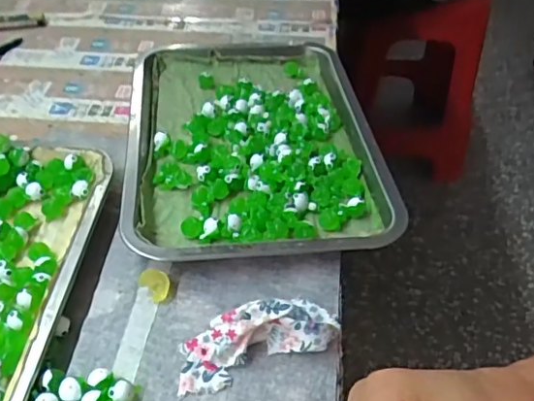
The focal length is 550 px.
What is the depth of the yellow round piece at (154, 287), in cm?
38.7
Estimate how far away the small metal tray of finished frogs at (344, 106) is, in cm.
48.4
